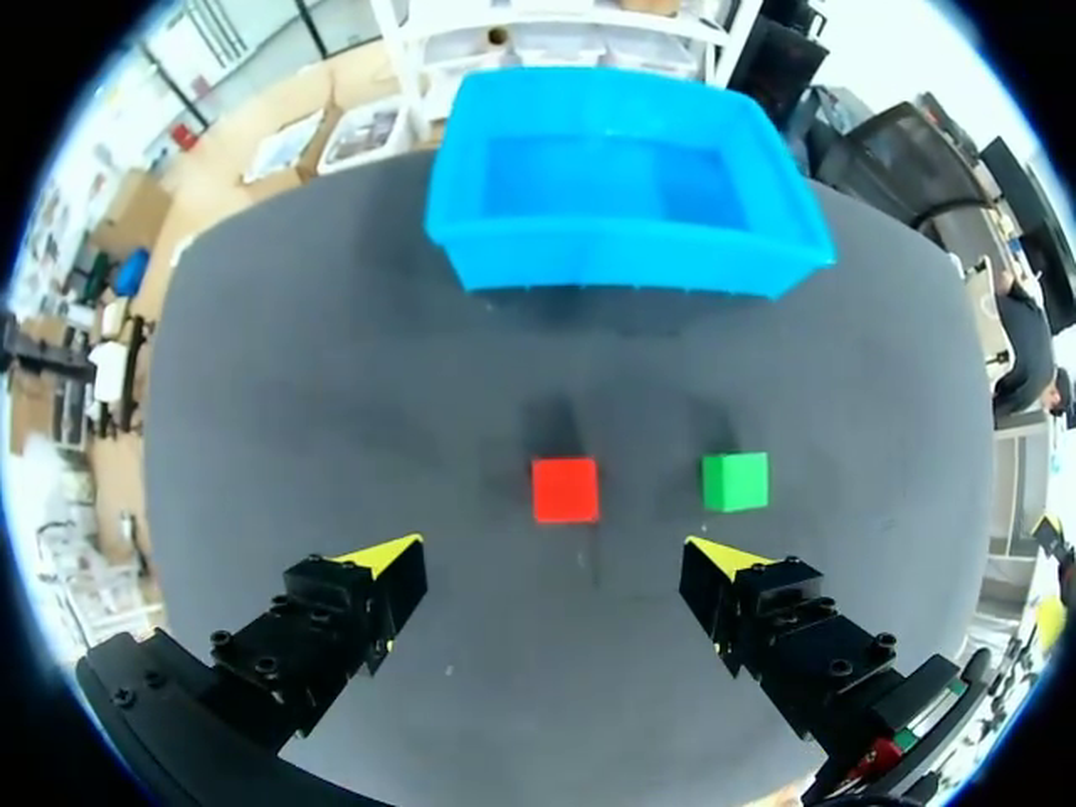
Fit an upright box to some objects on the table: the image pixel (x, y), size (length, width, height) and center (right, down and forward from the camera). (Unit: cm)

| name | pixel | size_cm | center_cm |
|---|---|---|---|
| green cube | [730, 483] | [3.2, 3.1, 2.8] | [11.2, 4.5, 17.9] |

